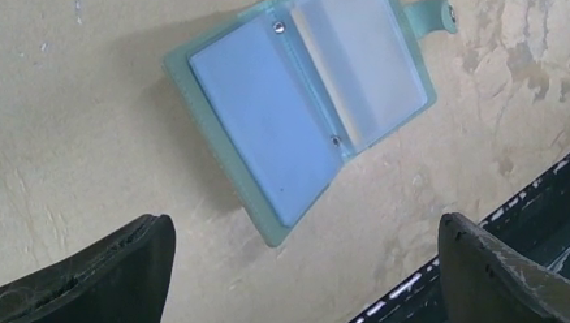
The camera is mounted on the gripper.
Tell me the distance from the camera to point x=475, y=259. I need it in cm. Just the number.
=> 11.0
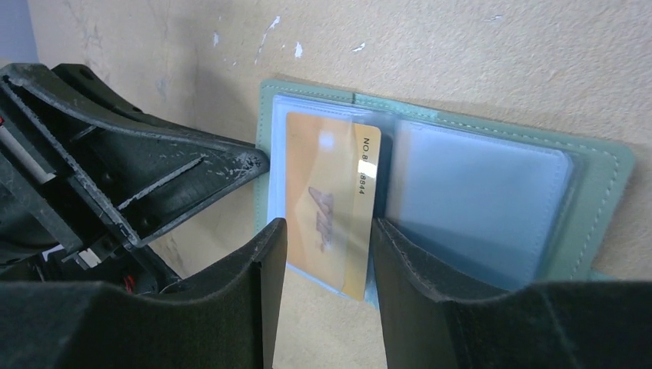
Tell me the distance from the camera to point x=177, y=34. I need it in cm. Just the number.
=> 23.0
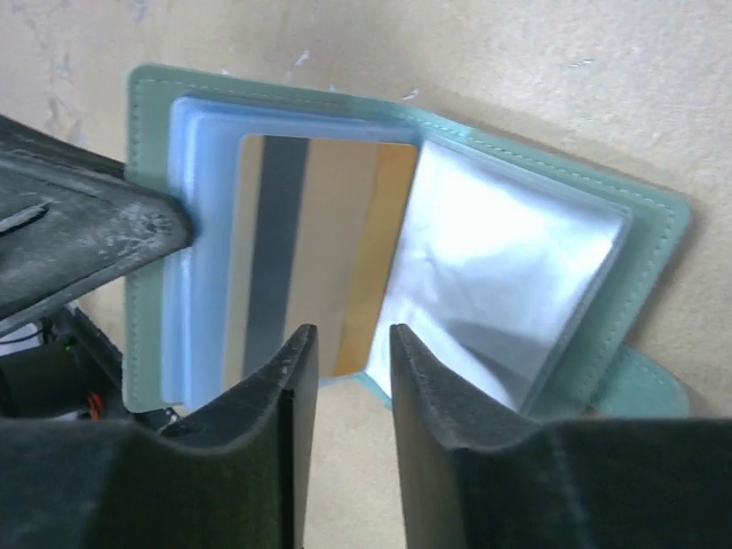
Tell me the distance from the camera to point x=165, y=345. I need it in cm. Just the number.
=> 14.5
